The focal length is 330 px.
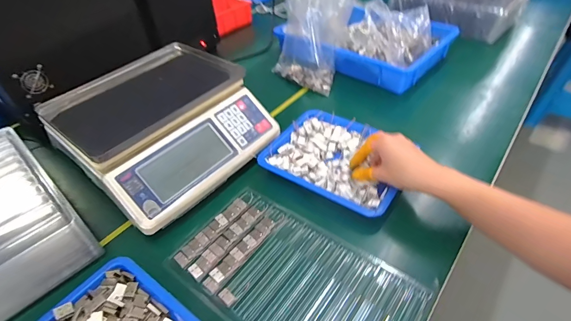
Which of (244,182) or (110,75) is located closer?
(244,182)

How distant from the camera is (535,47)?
0.81 meters

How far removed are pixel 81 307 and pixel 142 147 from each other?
0.21 m

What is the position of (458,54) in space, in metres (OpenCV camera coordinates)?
(0.417, -0.255, 0.805)

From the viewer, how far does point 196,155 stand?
0.51 meters

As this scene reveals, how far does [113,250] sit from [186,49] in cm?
40.0

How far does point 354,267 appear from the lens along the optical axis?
419mm

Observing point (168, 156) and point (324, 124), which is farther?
point (324, 124)

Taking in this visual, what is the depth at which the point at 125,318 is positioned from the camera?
0.37 meters

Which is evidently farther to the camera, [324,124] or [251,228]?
[324,124]

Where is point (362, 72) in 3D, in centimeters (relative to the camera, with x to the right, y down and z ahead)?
(16.7, -19.1, 72.7)

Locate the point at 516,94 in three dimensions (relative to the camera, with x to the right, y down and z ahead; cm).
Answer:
(47.0, -13.4, 67.8)

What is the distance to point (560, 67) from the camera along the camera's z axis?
1.55 metres

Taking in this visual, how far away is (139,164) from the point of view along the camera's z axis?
469 mm

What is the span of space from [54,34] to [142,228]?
16.12 inches

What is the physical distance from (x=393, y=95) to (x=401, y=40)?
0.12 meters

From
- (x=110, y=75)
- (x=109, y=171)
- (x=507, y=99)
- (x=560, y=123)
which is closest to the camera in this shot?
(x=109, y=171)

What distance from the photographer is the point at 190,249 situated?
0.45 metres

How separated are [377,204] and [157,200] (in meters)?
0.31

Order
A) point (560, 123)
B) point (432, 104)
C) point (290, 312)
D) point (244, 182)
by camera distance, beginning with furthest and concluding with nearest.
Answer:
point (560, 123)
point (432, 104)
point (244, 182)
point (290, 312)

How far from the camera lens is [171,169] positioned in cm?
48.7

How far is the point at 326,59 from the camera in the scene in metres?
0.74

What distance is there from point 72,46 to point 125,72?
4.54 inches
